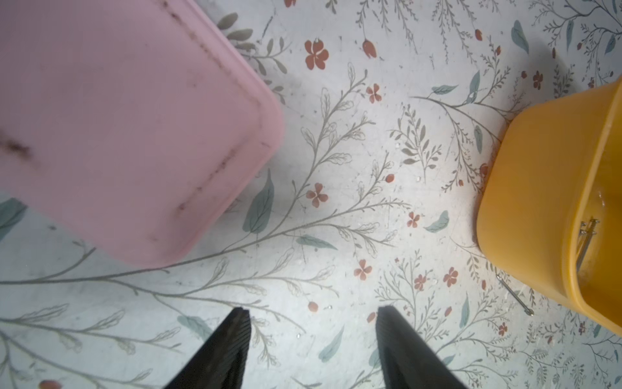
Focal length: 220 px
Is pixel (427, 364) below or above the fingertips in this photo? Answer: below
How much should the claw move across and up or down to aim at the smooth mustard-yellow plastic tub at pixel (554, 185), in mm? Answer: right by 161 mm and up by 28 mm
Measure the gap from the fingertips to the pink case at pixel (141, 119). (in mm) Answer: 99 mm
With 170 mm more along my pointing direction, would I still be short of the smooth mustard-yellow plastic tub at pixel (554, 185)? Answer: nope
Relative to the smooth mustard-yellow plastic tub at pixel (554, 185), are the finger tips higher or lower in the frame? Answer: lower
